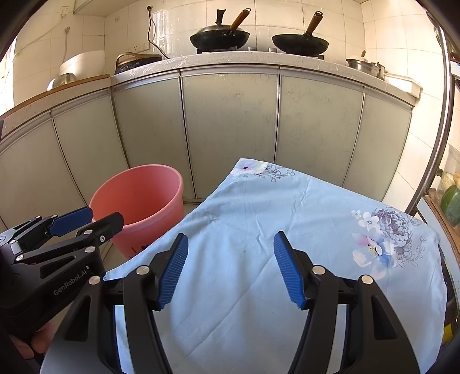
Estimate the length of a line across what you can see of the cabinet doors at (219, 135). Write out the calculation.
Physical size: about 38.2 cm
Opposite edges: (187, 138), (275, 131)
Size in pixels = sqrt((275 - 187)^2 + (138 - 131)^2) = 88 px
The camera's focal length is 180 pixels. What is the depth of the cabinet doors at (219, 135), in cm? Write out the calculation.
Distance = focal length * physical size / size in pixels = 180 * 38.2 / 88 = 78.1 cm
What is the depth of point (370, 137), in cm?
62.9
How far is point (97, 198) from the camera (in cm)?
32.6
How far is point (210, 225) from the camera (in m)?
0.274
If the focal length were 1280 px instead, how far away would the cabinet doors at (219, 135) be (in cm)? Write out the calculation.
Distance = focal length * physical size / size in pixels = 1280 * 38.2 / 88 = 555.6 cm
